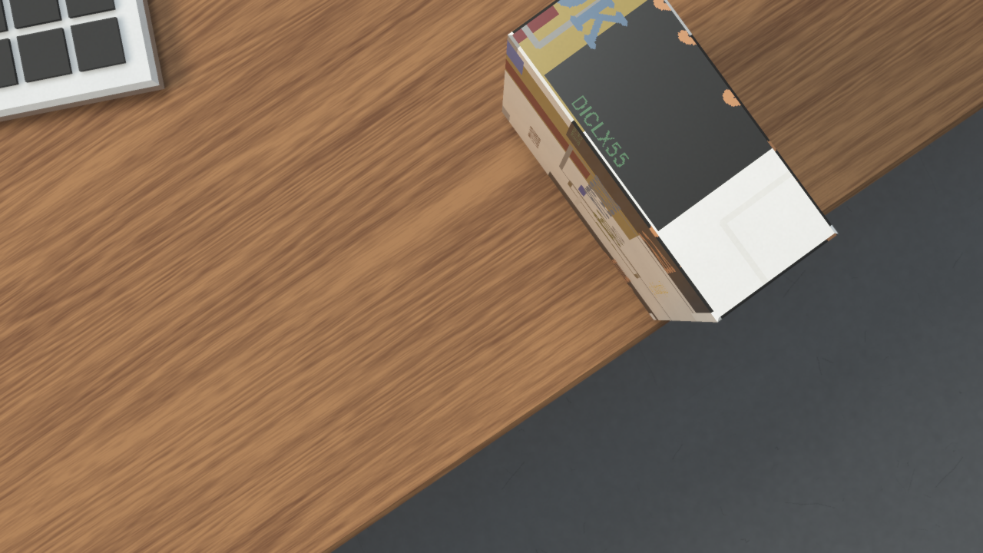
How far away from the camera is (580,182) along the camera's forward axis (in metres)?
0.528

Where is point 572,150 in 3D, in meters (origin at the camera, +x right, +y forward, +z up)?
(0.023, 0.491, 0.035)

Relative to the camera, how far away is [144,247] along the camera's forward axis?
618mm

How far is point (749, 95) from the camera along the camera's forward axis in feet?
2.032

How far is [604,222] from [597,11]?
0.111 meters

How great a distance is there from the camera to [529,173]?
0.619 meters

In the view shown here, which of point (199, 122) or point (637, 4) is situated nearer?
point (637, 4)

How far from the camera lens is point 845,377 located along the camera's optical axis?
143.3cm

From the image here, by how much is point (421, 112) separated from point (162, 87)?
0.300 ft

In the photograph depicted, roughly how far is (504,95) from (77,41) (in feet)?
0.504

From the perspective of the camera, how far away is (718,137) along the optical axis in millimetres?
447

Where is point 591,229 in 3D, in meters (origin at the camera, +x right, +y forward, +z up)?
(0.035, 0.602, 0.016)

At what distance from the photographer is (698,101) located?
447mm

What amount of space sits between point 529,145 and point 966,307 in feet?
2.996

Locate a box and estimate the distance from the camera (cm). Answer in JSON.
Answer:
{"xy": [657, 155], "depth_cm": 44.6}

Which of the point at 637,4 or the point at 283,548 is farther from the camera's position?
the point at 283,548

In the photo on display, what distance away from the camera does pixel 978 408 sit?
56.42 inches

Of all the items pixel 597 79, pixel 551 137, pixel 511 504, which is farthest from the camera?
pixel 511 504
